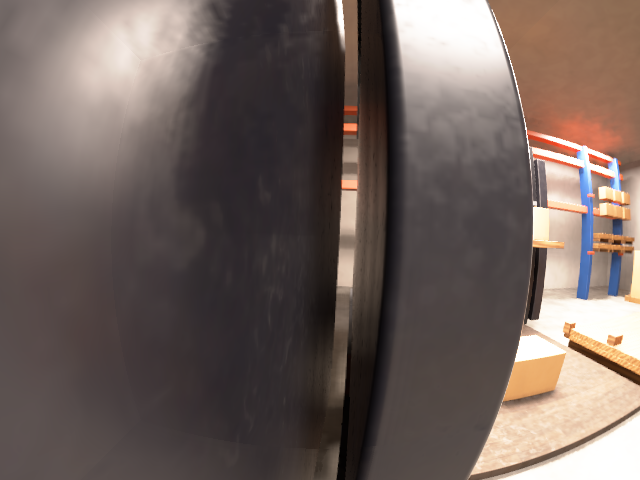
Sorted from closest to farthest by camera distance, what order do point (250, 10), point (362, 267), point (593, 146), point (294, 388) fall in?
point (250, 10) < point (294, 388) < point (362, 267) < point (593, 146)

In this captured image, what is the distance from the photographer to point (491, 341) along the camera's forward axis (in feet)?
0.76

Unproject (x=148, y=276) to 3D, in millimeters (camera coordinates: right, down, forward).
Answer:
(-59, 12, 77)

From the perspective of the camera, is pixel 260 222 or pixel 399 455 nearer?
pixel 260 222

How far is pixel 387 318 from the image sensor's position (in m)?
0.25

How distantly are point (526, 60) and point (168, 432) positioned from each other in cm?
440.9

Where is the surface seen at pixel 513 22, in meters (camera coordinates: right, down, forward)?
(2.202, -2.475, 1.704)

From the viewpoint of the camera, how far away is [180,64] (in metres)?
0.08

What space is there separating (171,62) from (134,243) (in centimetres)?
6.7

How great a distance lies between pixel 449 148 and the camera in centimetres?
23.5

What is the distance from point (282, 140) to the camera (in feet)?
0.76

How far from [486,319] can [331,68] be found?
0.70 meters

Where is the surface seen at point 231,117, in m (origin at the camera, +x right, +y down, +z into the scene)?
(-0.048, -0.067, 0.129)

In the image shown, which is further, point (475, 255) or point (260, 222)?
point (475, 255)

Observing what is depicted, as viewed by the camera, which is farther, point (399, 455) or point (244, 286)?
point (399, 455)

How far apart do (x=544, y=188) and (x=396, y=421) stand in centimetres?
364.3

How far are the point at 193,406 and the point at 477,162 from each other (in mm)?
303

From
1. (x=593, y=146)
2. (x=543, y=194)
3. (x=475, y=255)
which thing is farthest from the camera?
(x=593, y=146)

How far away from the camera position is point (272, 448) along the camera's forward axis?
0.22 meters

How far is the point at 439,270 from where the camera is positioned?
0.24m

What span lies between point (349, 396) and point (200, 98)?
0.99 metres

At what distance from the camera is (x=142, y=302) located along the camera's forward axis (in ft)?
0.24

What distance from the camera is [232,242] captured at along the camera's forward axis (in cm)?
14.6
